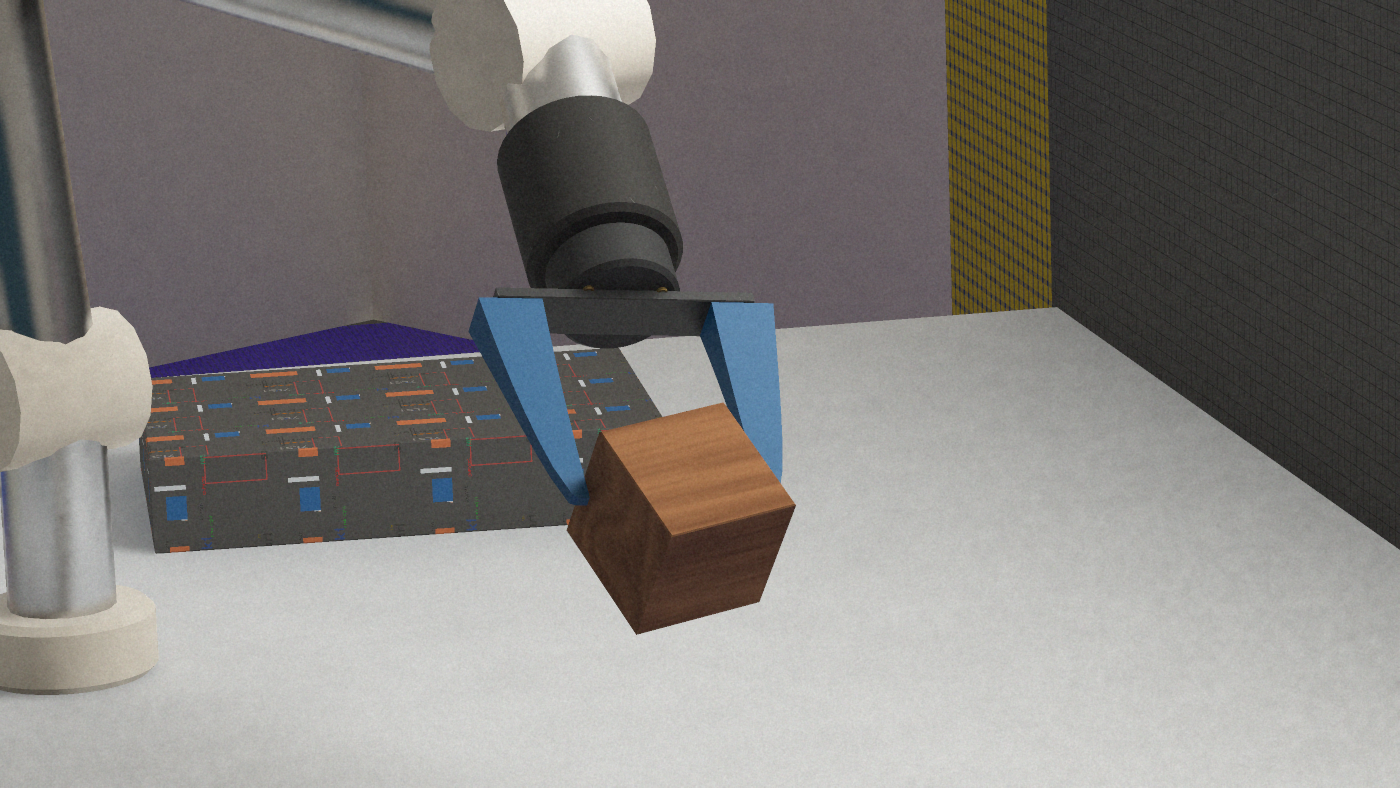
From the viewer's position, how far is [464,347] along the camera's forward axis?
293.63 inches

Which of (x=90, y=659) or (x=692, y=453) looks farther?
(x=90, y=659)

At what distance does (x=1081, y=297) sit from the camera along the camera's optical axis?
10.709 ft

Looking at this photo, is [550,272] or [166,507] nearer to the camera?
[550,272]

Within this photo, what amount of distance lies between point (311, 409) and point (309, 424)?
38mm

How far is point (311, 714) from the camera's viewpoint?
245.2cm

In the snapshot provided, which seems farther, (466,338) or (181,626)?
(466,338)

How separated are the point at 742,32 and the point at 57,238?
4.50 m

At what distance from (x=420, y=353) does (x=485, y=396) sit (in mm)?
4559

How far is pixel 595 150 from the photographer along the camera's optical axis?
2.22 metres

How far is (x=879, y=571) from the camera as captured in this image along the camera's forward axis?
8.791 ft

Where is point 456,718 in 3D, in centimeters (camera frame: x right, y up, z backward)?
(-11.8, -15.8, -243.7)

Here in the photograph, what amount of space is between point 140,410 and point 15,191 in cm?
12.7

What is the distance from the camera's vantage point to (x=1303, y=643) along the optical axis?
2515mm

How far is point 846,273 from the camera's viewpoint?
6881mm

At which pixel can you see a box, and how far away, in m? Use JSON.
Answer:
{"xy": [363, 451], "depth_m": 2.773}

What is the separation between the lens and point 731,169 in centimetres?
701.6

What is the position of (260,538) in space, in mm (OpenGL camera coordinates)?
(-244, -80, -2775)
